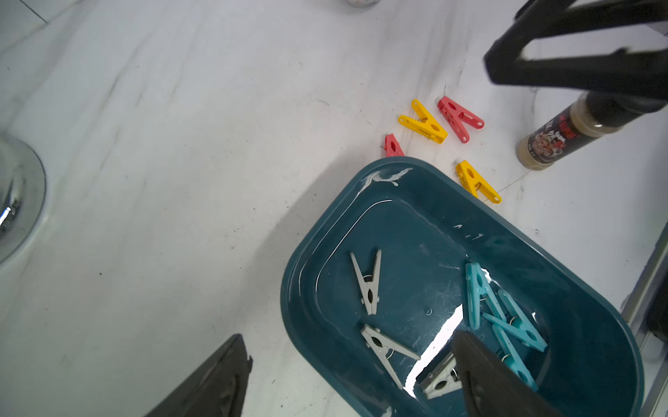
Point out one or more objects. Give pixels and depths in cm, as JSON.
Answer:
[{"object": "grey clothespin", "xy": [438, 379], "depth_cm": 20.1}]

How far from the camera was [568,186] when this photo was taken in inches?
10.09

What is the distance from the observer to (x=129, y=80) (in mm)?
267

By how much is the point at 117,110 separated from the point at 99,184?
0.080 metres

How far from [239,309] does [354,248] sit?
0.395ft

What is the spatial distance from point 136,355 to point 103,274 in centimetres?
7.9

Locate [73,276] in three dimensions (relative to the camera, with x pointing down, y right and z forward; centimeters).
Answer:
(6.0, -25.3, 22.1)

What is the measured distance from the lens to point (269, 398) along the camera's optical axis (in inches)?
8.02

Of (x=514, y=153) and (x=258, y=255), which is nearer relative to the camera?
(x=258, y=255)

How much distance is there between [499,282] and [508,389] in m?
0.194

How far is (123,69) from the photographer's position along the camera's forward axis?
27.0cm

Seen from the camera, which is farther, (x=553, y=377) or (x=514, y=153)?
(x=514, y=153)

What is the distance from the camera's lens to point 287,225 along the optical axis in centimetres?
23.7

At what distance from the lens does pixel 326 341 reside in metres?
0.203

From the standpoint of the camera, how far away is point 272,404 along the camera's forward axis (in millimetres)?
203

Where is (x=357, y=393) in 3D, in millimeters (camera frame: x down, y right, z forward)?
(119, 10, 161)

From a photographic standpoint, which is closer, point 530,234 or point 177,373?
point 177,373

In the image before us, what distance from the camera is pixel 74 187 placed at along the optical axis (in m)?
0.239
